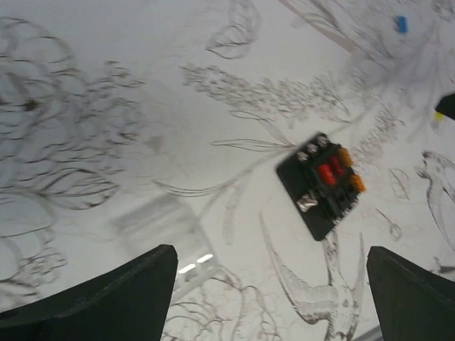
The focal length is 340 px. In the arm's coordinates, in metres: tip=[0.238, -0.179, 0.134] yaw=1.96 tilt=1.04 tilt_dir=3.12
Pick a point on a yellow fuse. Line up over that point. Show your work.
Yellow fuse: pixel (343, 153)
Going straight down, the gripper lands at: (171, 239)
Gap right in the picture ≈ 0.152 m
Gap up in the picture ≈ 0.076 m
Picture right, in the arm's axes = (cos(yaw), sin(yaw)) = (cos(1.96), sin(1.96)) = (-0.379, 0.925)
Picture up, in the arm's axes = (-sin(yaw), cos(yaw)) = (-0.925, -0.379)
Move = gap right × picture right + gap up × picture up = 0.152 × (-0.379, 0.925) + 0.076 × (-0.925, -0.379) = (-0.128, 0.112) m
Target = tip + move = (0.238, -0.179) + (-0.128, 0.112) = (0.110, -0.067) m
Length of the move = √((-0.128)² + 0.112²) = 0.170 m
Already lined up (within 0.02 m)? 0.170 ≥ 0.02, so no
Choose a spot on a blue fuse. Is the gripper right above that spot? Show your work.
Blue fuse: pixel (400, 19)
Going straight down, the gripper lands at: (171, 239)
Gap right in the picture ≈ 0.273 m
Gap up in the picture ≈ 0.257 m
Picture right, in the arm's axes = (cos(yaw), sin(yaw)) = (cos(1.96), sin(1.96)) = (-0.379, 0.925)
Picture up, in the arm's axes = (-sin(yaw), cos(yaw)) = (-0.925, -0.379)
Move = gap right × picture right + gap up × picture up = 0.273 × (-0.379, 0.925) + 0.257 × (-0.925, -0.379) = (-0.341, 0.155) m
Target = tip + move = (0.238, -0.179) + (-0.341, 0.155) = (-0.103, -0.024) m
Length of the move = √((-0.341)² + 0.155²) = 0.375 m
Lined up (within 0.02 m)? 0.375 ≥ 0.02, so no
